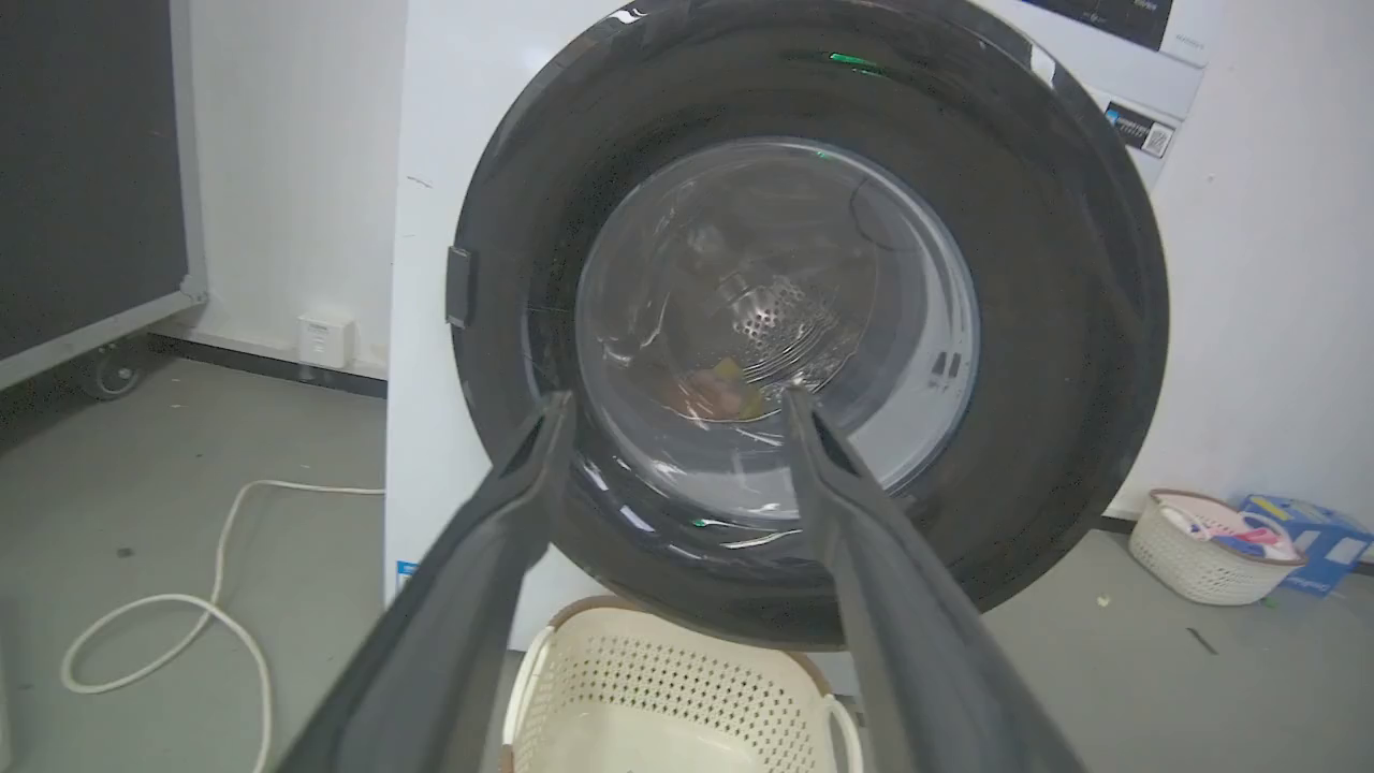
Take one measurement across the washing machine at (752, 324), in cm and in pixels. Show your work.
Actual size ≈ 56.6 cm
Edge pixels: (392, 318), (1166, 333)
Apparent size = √((1166 - 392)² + (333 - 318)²) = 774 px
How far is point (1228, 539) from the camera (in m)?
1.097
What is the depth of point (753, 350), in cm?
51.1
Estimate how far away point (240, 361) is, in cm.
106.1
